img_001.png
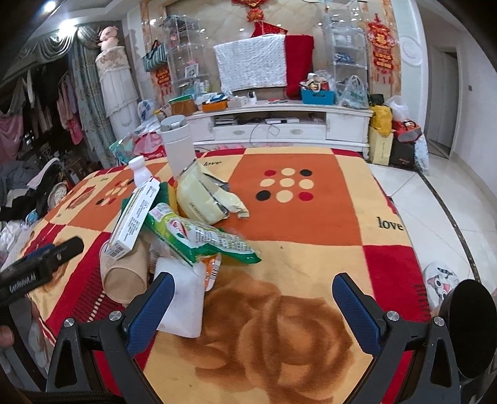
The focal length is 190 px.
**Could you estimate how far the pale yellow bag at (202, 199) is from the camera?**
26.7 cm

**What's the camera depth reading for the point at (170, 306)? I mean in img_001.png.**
17.6 cm

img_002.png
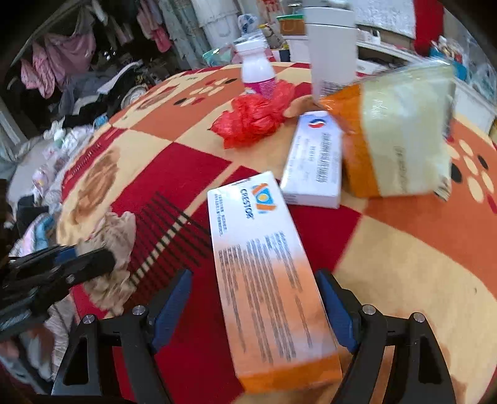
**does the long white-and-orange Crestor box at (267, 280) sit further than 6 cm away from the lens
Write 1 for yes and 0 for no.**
1

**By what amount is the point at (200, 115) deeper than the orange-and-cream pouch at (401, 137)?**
20.8 cm

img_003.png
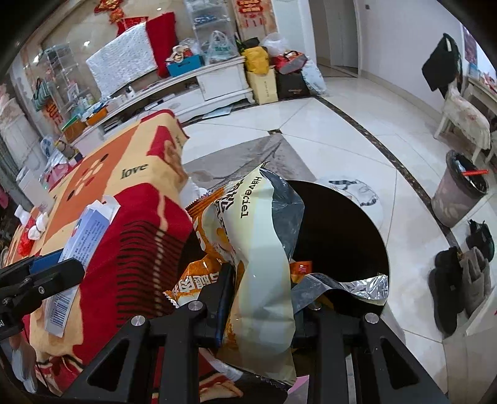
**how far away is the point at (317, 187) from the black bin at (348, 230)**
6.0 cm

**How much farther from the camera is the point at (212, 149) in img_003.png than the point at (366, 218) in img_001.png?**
89.5 cm

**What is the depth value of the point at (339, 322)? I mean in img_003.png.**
6.3 cm

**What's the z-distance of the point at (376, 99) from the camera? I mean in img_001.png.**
127.9 cm

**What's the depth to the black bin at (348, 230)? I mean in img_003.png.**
19.7 cm

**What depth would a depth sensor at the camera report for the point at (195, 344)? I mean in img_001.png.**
17.5 cm

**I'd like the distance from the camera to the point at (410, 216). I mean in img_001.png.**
91.9 cm

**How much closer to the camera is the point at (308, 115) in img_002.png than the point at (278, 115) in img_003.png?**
114.4 cm

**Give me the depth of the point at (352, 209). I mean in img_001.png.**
30.5 cm

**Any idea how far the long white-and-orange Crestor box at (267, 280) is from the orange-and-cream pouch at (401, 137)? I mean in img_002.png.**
11.3 cm

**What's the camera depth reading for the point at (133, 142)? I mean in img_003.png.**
36.3 cm

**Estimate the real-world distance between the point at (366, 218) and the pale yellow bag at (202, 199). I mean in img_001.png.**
26.8 cm

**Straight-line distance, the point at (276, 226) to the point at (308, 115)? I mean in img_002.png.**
13.8 cm

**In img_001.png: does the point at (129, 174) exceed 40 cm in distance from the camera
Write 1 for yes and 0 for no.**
1

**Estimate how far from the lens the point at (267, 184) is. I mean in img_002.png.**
14.1 cm

